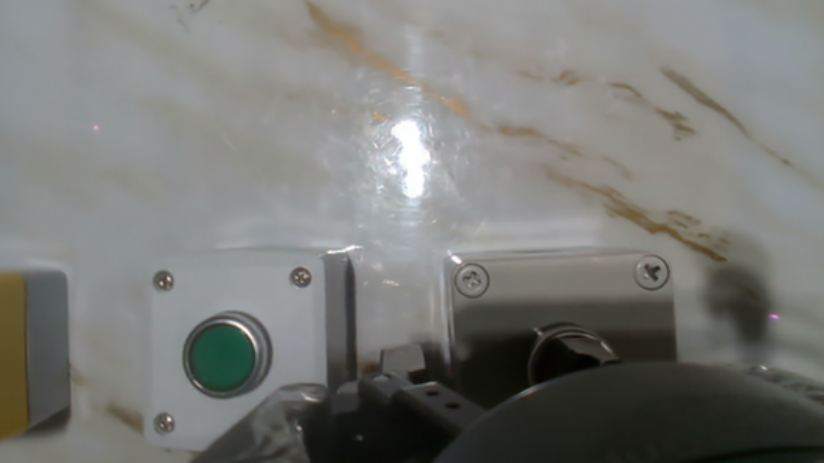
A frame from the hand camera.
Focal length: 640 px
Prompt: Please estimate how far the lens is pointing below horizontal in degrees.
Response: 89

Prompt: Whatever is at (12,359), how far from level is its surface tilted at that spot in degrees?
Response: 89

